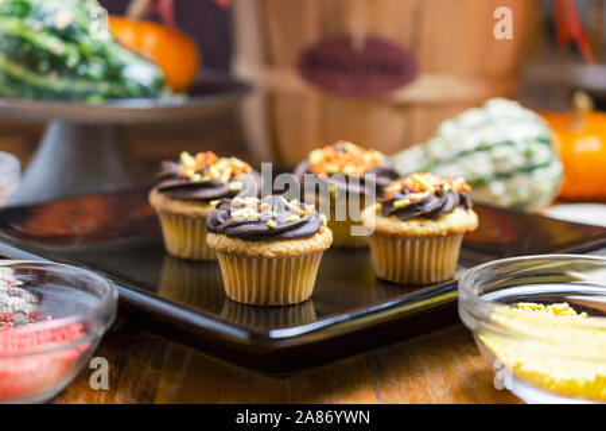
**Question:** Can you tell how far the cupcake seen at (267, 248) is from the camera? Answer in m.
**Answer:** 0.792 m.

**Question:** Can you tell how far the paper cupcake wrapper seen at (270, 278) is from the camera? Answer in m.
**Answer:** 0.795 m.

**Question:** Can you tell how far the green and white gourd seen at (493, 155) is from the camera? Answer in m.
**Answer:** 1.093 m.

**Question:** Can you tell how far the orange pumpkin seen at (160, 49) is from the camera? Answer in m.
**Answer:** 1.226 m.

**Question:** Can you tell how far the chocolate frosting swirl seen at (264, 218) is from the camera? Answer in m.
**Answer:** 0.791 m.

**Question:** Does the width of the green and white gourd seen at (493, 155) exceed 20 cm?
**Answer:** no

